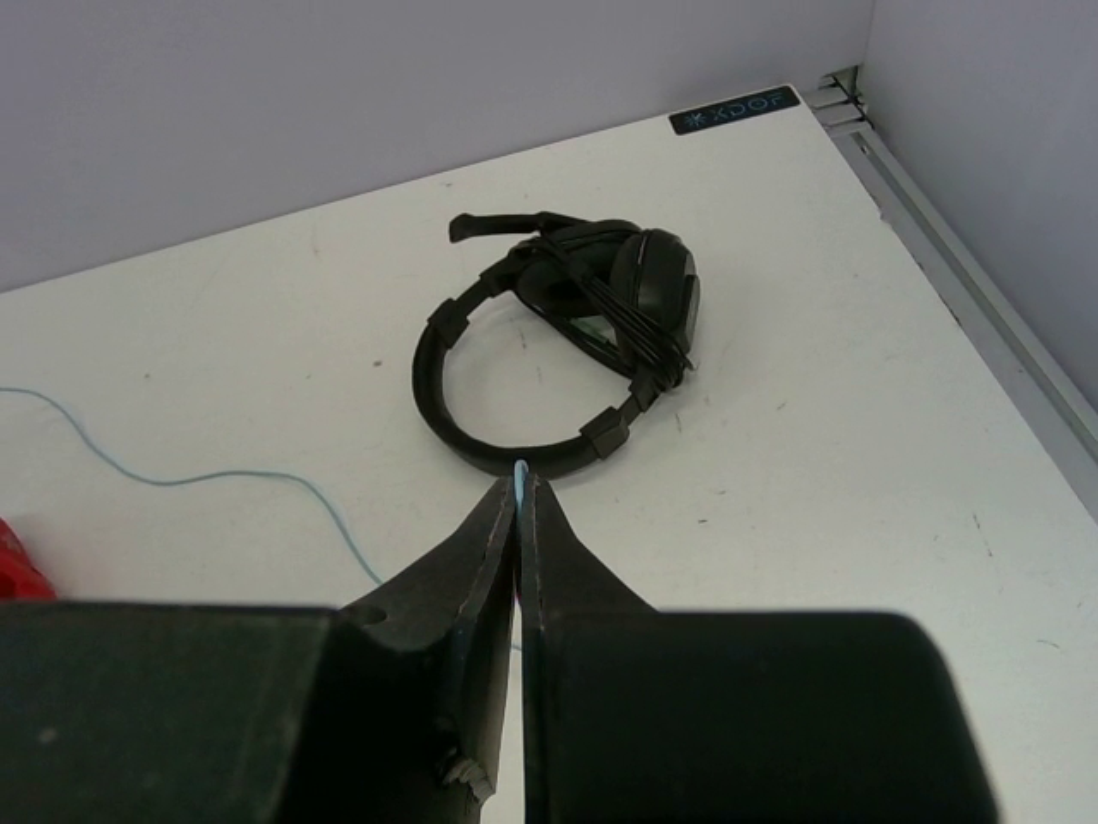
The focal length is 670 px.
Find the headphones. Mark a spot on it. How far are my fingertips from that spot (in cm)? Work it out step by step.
Where the fingertips would meet: pixel (521, 497), depth: about 14.9 cm
Headphones: pixel (577, 273), depth: about 40.8 cm
Ahead = object depth - fingertip depth = 40.8 - 14.9 = 25.9 cm
Right of the fingertips: about 2.3 cm
Down from the fingertips: about -10.6 cm
Straight-line distance = sqrt(ahead^2 + right^2 + down^2) = sqrt(25.9^2 + 2.3^2 + (-10.6)^2) = 28.1 cm
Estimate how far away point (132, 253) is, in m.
0.65
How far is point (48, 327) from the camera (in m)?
0.62
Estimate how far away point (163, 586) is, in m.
0.43
